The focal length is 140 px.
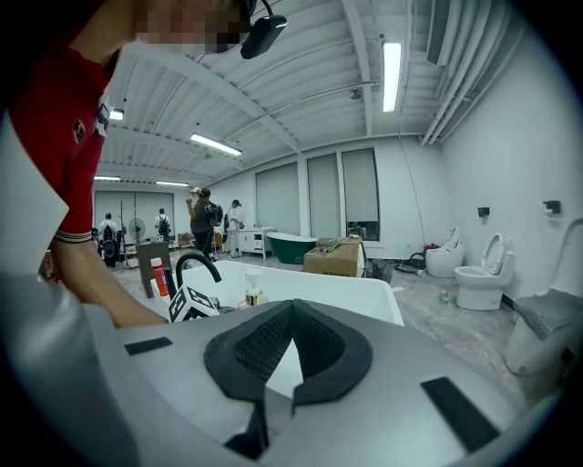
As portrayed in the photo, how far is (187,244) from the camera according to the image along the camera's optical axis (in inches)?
201.47

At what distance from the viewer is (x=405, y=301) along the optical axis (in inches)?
50.74

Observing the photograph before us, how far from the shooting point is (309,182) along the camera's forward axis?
3.519 meters

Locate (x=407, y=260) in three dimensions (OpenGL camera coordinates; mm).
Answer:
(2325, -574, -2291)

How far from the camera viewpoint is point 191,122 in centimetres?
184.9

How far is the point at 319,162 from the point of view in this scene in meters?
3.330

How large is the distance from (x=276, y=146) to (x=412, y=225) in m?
3.734

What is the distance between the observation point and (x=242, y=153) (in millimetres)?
3493

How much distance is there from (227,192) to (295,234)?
10.390 ft

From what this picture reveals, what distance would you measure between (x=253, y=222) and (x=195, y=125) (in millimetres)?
3011

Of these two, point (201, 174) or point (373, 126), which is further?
point (201, 174)

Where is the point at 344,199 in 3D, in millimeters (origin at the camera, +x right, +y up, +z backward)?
(1209, 768, -3060)

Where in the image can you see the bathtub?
[319,286]

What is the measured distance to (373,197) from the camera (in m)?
2.836

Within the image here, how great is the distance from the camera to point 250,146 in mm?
3166

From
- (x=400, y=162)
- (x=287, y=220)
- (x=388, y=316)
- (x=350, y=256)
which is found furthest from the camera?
(x=287, y=220)

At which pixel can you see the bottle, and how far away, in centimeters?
(253, 290), 27.2 centimeters

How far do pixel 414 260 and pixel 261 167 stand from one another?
4632 mm

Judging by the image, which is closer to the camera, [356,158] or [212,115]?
[212,115]
